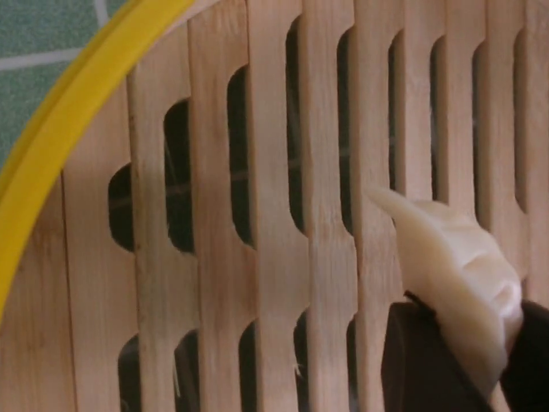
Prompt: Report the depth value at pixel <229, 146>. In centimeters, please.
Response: approx. 12.6 centimeters

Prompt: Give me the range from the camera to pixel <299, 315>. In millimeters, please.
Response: approx. 134 millimeters

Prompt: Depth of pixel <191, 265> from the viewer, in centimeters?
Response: approx. 12.2 centimeters

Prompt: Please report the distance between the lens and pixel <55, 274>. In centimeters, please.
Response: approx. 10.9 centimeters

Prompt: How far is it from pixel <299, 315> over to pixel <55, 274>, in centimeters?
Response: approx. 6.0 centimeters

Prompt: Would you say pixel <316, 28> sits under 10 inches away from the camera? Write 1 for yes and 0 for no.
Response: 1

